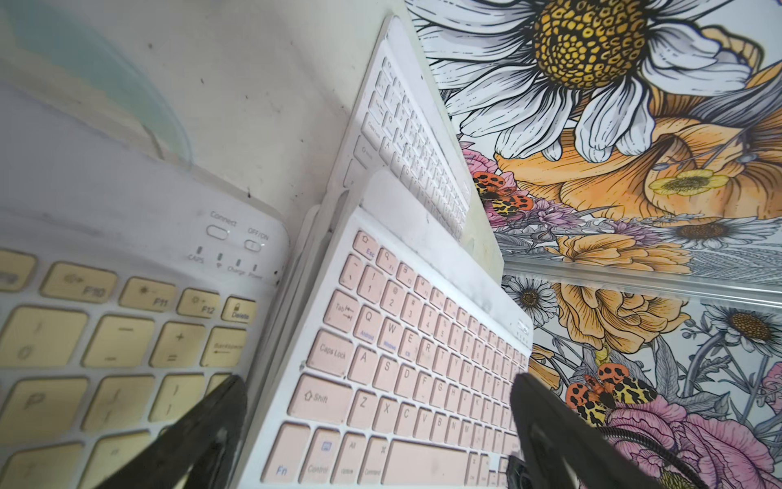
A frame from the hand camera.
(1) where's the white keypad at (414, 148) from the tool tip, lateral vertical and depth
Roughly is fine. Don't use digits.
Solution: Right: three centimetres; up: four centimetres; forward: eighteen centimetres
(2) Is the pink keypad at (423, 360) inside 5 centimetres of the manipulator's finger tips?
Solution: No
